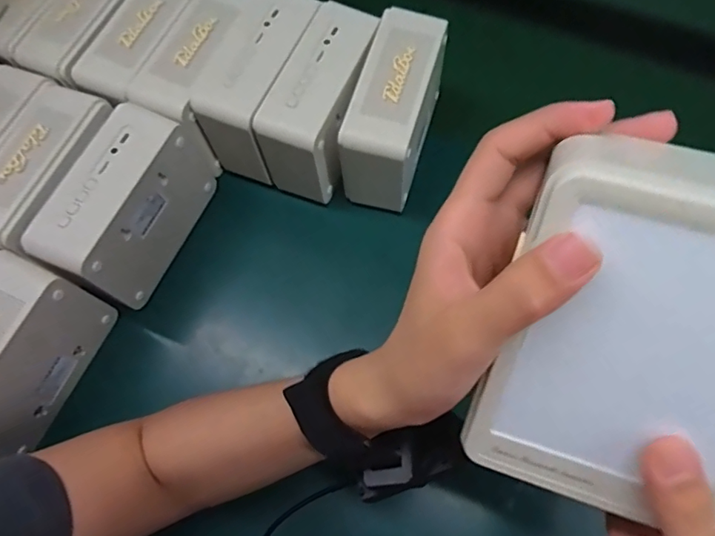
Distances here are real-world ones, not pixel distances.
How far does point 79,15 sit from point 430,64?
30.0 centimetres

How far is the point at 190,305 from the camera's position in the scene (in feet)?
1.560

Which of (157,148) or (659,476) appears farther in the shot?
(157,148)

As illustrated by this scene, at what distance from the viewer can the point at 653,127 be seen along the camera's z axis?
0.195 meters

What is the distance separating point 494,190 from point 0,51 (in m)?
0.455

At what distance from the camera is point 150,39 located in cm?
44.5

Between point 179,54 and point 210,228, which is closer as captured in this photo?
point 179,54

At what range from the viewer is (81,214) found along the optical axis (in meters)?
0.385

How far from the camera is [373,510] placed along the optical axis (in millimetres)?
436

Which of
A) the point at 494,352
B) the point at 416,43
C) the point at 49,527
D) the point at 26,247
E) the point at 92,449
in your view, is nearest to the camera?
the point at 494,352

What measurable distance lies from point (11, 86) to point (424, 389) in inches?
16.92

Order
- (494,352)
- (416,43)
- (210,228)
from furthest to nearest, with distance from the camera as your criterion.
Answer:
1. (210,228)
2. (416,43)
3. (494,352)

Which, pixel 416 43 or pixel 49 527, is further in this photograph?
pixel 416 43

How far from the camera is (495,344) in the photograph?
0.596 ft

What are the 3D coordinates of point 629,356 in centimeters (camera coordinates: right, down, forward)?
(9.8, 3.2, 18.8)

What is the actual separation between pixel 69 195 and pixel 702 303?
1.300 feet

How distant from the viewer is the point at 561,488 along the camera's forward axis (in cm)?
21.9

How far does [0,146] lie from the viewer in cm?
41.0

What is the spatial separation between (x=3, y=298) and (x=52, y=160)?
110 millimetres

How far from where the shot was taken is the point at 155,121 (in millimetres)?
412

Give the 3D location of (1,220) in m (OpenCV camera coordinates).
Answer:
(-0.257, -0.034, 0.387)

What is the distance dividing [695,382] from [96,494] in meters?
0.299

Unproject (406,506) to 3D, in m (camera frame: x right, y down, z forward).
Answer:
(0.041, 0.199, 0.435)
